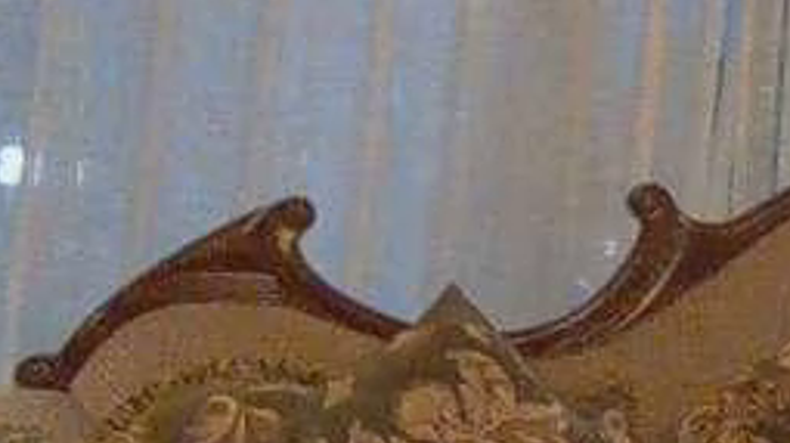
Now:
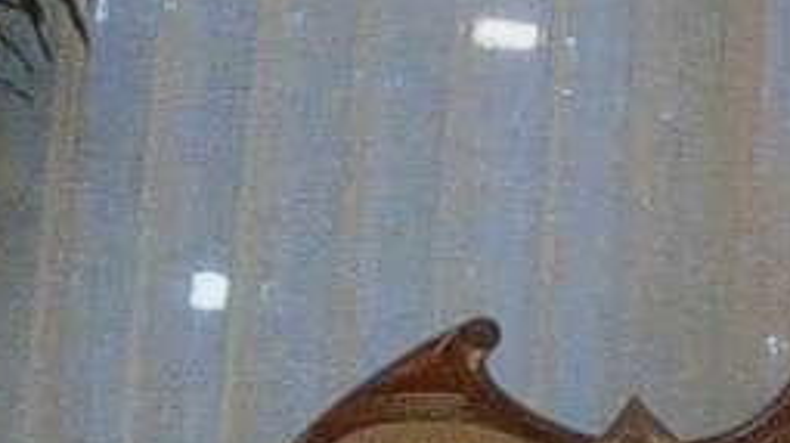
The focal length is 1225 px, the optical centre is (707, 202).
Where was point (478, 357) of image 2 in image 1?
[291, 238]
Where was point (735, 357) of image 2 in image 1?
[559, 248]
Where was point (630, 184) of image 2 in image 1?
[462, 69]
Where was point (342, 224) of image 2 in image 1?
[149, 94]
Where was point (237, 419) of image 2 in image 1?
[27, 295]
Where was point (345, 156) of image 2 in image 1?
[154, 21]
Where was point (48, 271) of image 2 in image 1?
out of view
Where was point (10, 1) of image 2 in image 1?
out of view
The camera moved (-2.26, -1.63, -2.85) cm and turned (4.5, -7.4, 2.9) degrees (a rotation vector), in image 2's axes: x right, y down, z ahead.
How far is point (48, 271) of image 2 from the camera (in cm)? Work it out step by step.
In image 1: out of view, so can't triangulate
Estimated depth ≈ 238.0 cm
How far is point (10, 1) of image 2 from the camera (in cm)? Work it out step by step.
In image 1: out of view, so can't triangulate
Estimated depth ≈ 203.9 cm
